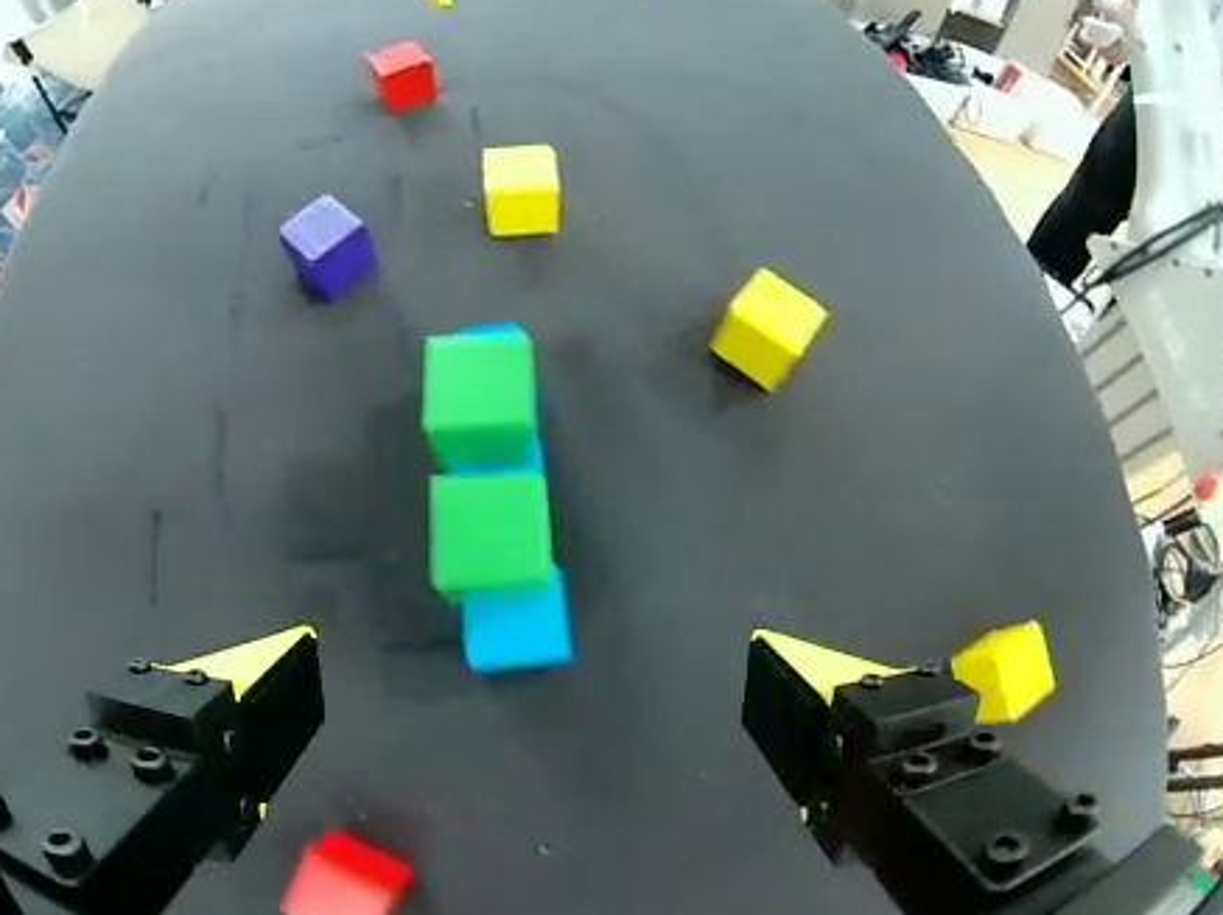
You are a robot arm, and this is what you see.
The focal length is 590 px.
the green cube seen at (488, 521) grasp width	3 centimeters.
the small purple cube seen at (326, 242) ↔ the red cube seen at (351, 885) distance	24 centimeters.
